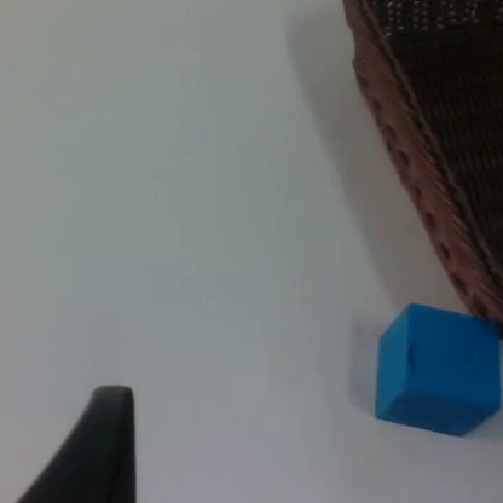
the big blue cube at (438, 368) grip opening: 0.068 meters
